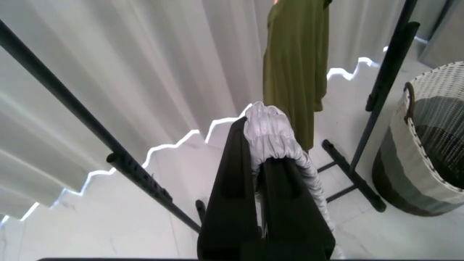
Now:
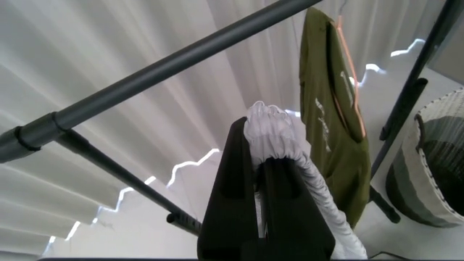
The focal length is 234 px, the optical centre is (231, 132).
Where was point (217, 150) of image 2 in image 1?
[198, 131]
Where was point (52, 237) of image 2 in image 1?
[6, 216]
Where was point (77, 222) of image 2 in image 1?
[36, 203]
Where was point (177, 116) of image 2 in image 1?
[154, 86]
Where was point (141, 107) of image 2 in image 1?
[113, 69]
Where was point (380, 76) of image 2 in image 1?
[373, 69]
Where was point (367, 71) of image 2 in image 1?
[360, 63]
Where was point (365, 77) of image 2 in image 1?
[357, 69]
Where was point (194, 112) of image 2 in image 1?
[172, 84]
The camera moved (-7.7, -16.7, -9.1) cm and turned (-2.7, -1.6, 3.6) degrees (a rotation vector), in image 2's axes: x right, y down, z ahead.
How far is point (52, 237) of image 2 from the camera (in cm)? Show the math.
In image 1: (6, 216)
Lens distortion: small
Corrected for the turn = (6, 216) rotated by (2.7, 1.6, -3.6) degrees = (27, 215)
Parallax in x = 27 - 52 = -25 px
Pixels from centre = 27 - 231 = -204 px
Depth = (focal length * move right - pixels from centre * move ahead) / parallax = (234 * (-7.7) - (-204) * (-9.1)) / (-25) = (-1801.8 - 1856.4) / (-25) = -3658.2 / (-25) = 146.3 cm
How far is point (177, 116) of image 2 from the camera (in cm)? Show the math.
In image 1: (154, 86)
Lens distortion: small
Corrected for the turn = (154, 86) rotated by (2.7, 1.6, -3.6) degrees = (157, 80)
Parallax in y = 80 - 116 = -36 px
Pixels from centre = 80 - 132 = -52 px
Depth = (focal length * move down - pixels from centre * move ahead) / parallax = (234 * (-16.7) - (-52) * (-9.1)) / (-36) = (-3907.8 - 473.2) / (-36) = -4381 / (-36) = 121.7 cm
